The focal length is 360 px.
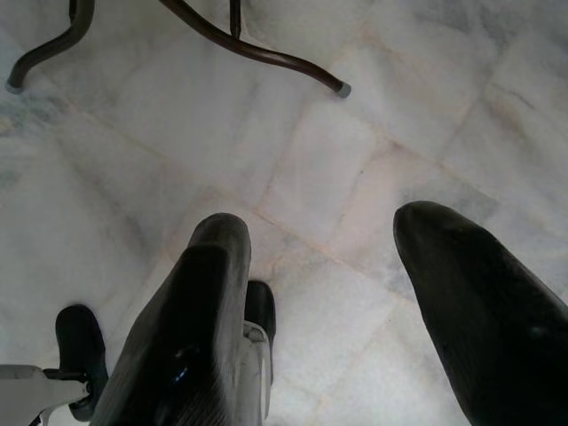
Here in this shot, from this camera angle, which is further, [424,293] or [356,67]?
[356,67]

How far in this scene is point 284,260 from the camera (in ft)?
2.17

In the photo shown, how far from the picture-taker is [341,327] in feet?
2.14

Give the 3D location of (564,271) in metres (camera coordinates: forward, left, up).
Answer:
(0.678, -0.532, -0.110)

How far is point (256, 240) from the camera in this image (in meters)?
0.67

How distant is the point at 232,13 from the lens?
57.3 cm

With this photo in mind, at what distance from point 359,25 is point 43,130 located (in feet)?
2.13

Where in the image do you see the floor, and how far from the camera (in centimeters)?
(293, 132), 68.6 centimeters

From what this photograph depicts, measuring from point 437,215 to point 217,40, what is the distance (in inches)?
20.94

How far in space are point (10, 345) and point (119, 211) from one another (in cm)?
30.3

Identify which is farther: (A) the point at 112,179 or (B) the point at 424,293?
(A) the point at 112,179

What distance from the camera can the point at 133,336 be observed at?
63 mm

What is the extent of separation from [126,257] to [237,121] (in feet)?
1.07

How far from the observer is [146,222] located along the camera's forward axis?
26.14 inches

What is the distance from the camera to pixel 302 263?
663 millimetres

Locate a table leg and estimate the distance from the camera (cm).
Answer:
[258, 52], 56.3 cm

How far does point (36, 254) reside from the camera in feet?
2.15

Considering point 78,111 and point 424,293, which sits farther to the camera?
point 78,111

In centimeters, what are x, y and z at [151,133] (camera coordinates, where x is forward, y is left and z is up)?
(68.0, 25.4, 15.1)
